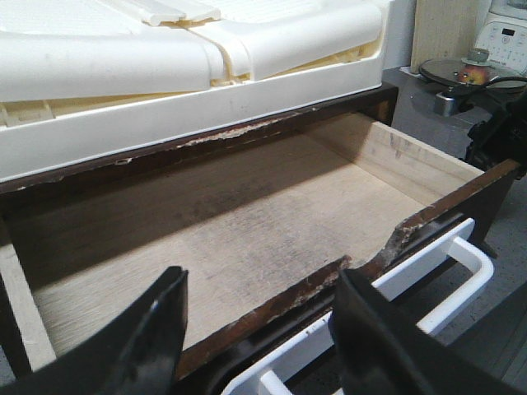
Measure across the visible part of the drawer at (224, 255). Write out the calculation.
True size ≈ 30.2 cm
Opposite edges: (14, 316), (504, 175)
Size in pixels = √((504 - 14)² + (316 - 175)²) = 510 px
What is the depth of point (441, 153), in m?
0.343
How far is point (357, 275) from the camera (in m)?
0.109
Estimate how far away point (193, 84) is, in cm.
25.0
